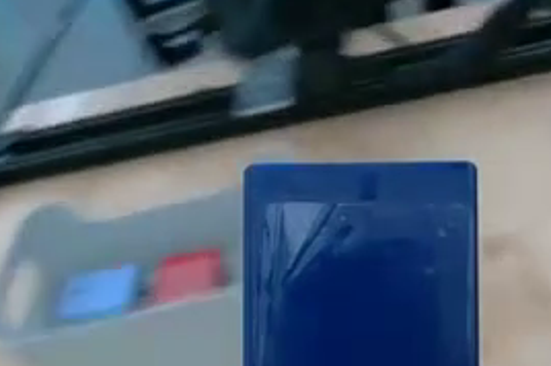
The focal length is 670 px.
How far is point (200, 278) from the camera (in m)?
0.454
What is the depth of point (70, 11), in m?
3.711
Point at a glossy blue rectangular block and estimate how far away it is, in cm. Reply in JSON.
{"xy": [360, 229], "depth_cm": 9.1}
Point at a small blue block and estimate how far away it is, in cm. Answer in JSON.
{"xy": [101, 295], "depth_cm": 46.9}
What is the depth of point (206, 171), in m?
0.603
